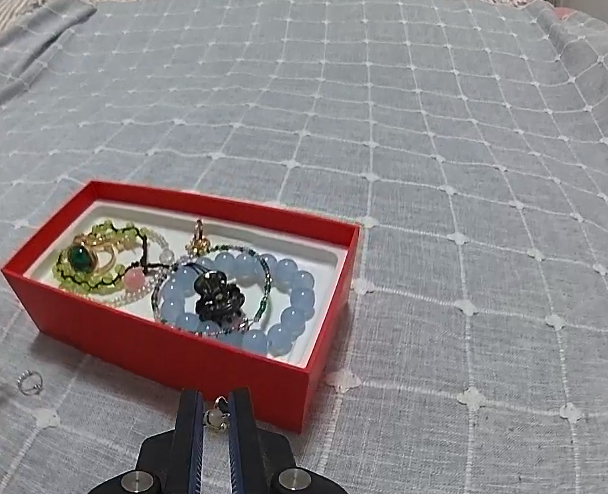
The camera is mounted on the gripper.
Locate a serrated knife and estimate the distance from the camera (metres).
Not visible.
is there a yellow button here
No.
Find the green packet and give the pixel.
No green packet in view.
Locate a red box with one point.
<162, 343>
If I drew a straight line from pixel <414, 176> to pixel <298, 459>, how long would it be? A rough figure will do.
About 0.29 m.
